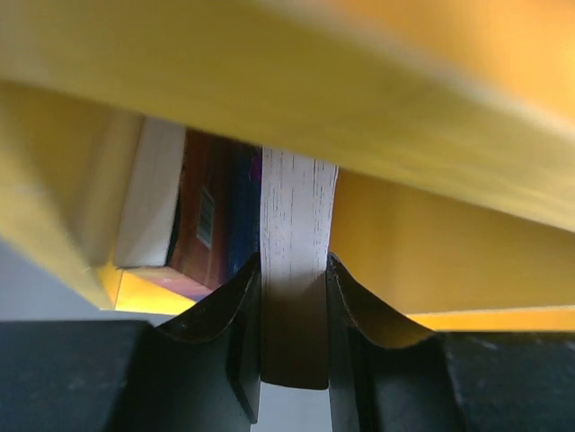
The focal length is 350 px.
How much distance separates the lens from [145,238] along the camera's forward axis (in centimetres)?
15.3

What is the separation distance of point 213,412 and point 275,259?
2.29 inches

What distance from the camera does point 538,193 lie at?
0.08 m

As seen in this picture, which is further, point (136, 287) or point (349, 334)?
point (136, 287)

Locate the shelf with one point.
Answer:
(449, 81)

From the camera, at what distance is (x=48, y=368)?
32 millimetres

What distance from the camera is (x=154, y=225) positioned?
0.15m

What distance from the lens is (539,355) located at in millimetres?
32

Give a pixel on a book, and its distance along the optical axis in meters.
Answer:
[296,202], 0.114 meters

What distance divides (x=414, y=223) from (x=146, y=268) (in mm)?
137

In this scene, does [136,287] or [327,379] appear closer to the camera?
[327,379]

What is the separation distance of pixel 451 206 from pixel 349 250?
0.08 meters

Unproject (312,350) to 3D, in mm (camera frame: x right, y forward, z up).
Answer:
(7, 123, -47)

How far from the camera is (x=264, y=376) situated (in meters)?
0.12

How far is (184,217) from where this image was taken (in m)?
0.17

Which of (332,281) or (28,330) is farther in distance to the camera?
(332,281)

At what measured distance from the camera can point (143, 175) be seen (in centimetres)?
16.1

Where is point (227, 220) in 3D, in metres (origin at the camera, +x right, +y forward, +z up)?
(-0.041, 0.223, -0.003)
